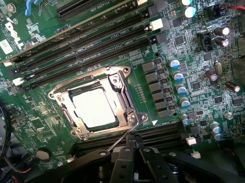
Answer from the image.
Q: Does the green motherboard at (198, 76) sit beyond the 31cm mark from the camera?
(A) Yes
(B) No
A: B
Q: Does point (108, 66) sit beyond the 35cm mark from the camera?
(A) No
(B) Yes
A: A
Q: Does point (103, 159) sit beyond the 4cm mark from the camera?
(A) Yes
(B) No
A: A
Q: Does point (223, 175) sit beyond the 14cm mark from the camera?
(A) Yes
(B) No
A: B
